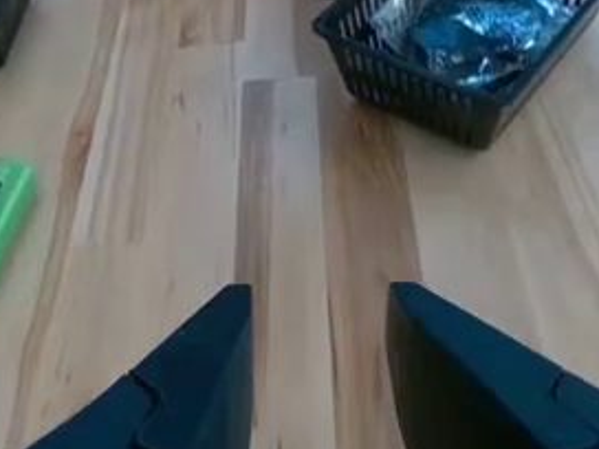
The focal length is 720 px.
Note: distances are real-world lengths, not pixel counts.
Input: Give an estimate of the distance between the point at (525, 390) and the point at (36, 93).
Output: 42.5 centimetres
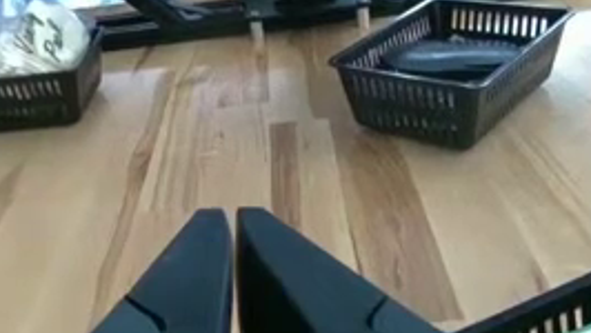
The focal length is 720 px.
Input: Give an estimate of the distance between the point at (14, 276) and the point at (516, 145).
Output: 32.5 centimetres
